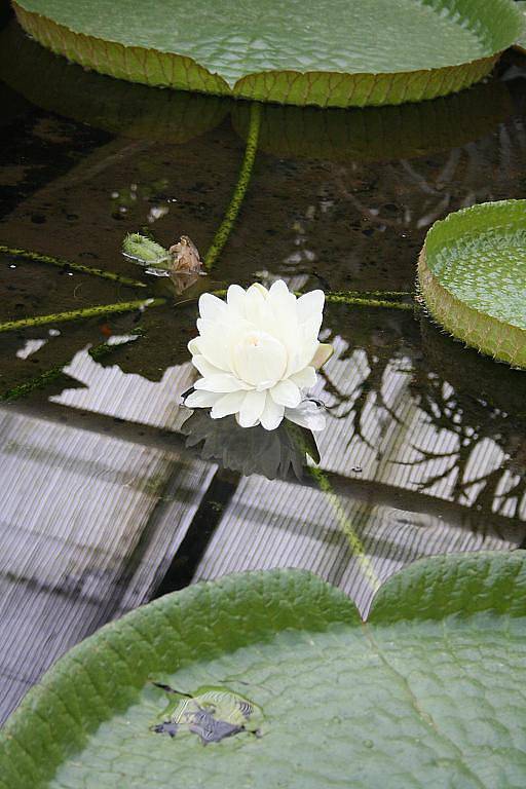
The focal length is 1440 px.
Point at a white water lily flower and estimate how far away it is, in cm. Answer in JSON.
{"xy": [257, 352], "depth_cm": 252.3}
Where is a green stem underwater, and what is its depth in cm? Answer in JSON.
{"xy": [237, 190], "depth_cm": 340.0}
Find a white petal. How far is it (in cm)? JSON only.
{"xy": [259, 358], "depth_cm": 253.3}
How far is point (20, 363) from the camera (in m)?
2.790
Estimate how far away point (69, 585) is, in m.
2.384
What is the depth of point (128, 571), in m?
2.409
